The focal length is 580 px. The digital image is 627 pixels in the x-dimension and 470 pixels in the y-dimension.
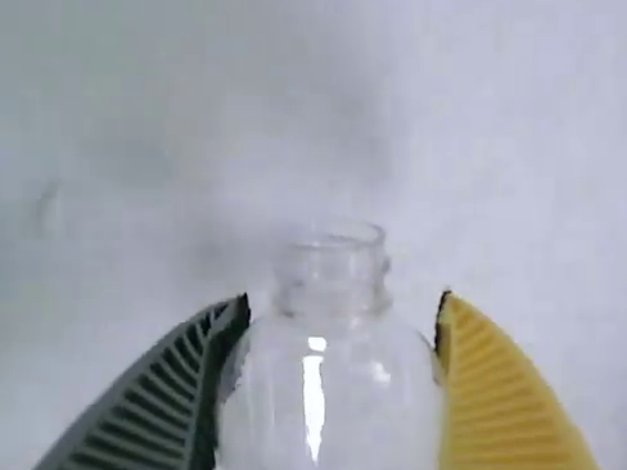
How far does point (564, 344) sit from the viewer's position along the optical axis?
6.29 inches

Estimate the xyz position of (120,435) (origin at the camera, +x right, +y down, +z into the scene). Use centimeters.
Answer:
(-2.9, 3.0, 8.8)

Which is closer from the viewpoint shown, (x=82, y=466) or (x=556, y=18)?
(x=82, y=466)

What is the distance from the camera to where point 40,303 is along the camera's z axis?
0.148m

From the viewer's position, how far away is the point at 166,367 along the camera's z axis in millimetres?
103

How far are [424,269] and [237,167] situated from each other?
5.5 cm

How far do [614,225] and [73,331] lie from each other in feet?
0.470

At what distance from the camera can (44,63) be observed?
0.441ft

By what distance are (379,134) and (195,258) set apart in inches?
2.20

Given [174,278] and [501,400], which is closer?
[501,400]

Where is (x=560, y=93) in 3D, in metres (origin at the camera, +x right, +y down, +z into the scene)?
(0.061, -0.035, 0.143)

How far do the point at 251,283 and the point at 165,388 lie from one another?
5.4 centimetres

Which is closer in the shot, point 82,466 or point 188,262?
point 82,466

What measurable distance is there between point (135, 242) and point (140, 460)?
0.071 metres

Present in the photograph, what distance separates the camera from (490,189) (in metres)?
0.148

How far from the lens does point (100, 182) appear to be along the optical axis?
142 mm

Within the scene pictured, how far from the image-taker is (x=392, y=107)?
0.464ft

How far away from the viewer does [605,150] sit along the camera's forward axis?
147 mm

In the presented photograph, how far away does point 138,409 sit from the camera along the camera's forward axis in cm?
9.4

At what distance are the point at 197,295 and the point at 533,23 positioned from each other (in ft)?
0.351

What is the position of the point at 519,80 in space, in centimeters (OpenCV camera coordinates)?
(5.0, -3.8, 14.2)
